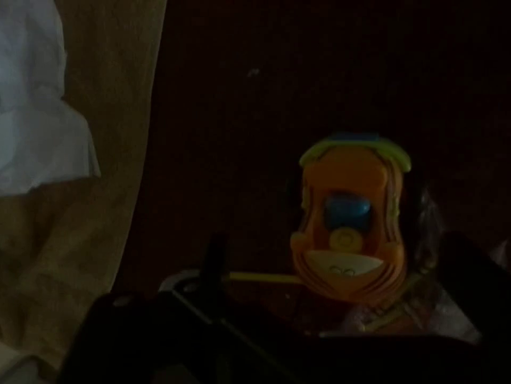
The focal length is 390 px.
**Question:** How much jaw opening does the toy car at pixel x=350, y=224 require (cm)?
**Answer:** Something like 5.9 centimetres.

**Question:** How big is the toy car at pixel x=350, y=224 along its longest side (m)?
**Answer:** It measures roughly 0.106 metres.

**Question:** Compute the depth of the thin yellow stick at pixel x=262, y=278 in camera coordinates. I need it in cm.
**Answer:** Around 33.1 centimetres.

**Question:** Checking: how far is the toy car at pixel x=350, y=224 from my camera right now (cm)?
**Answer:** It's 23.8 centimetres away.

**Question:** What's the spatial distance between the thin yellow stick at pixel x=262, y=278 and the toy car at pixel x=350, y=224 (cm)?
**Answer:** About 11.9 centimetres.

